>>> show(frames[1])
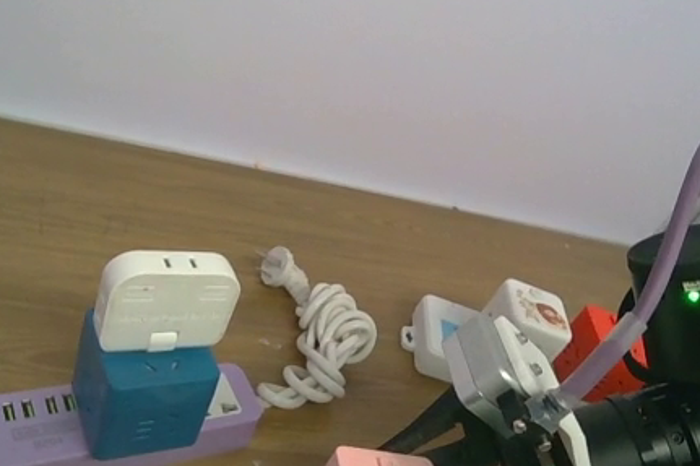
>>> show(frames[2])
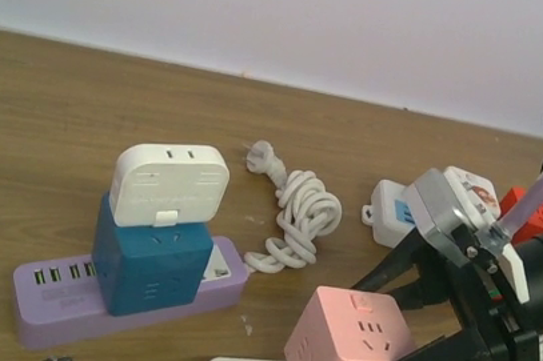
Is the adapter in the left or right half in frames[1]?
left
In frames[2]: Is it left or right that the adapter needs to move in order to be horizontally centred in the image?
right
